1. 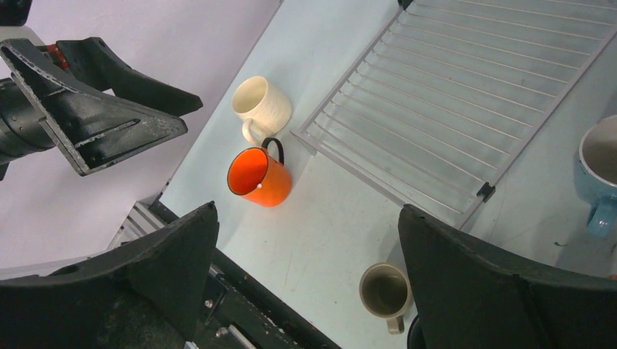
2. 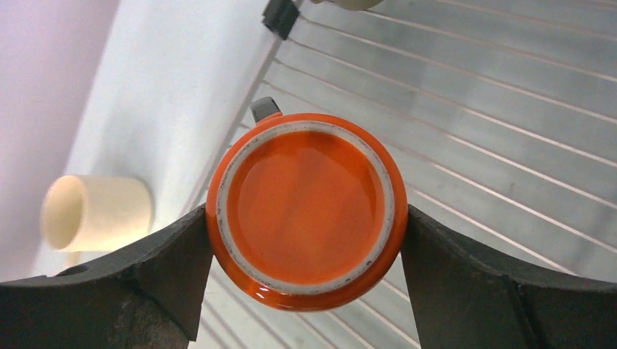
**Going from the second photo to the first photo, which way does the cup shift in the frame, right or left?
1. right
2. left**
1.

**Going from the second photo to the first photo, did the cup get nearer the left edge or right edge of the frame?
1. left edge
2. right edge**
2.

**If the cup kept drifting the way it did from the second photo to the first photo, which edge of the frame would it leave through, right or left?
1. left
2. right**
2.

